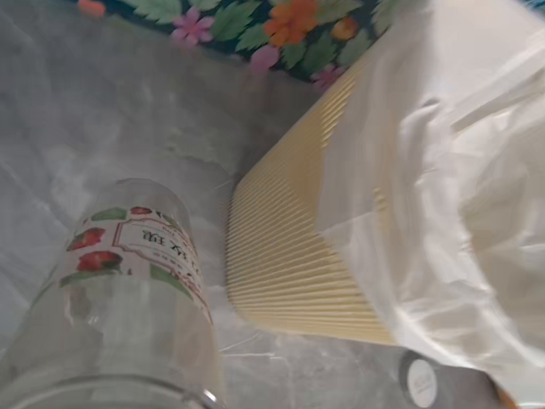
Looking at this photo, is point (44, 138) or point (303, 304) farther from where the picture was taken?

point (44, 138)

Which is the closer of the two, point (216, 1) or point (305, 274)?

point (305, 274)

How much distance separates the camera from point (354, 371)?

approx. 496 millimetres

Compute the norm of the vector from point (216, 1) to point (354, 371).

approx. 501 millimetres

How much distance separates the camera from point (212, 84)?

approx. 509 millimetres

